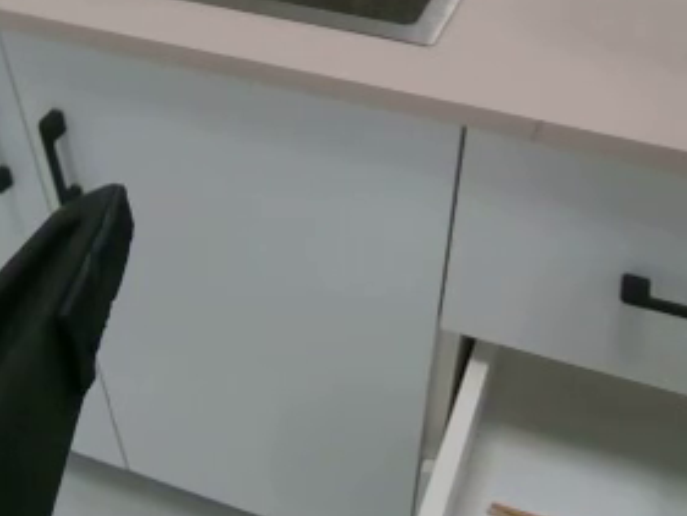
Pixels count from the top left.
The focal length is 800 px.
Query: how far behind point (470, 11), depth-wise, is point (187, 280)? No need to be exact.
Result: 12 centimetres
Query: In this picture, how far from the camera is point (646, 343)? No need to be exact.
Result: 63 centimetres
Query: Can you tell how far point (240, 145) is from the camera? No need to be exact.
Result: 64 centimetres
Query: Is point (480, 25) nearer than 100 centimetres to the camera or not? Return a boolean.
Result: true
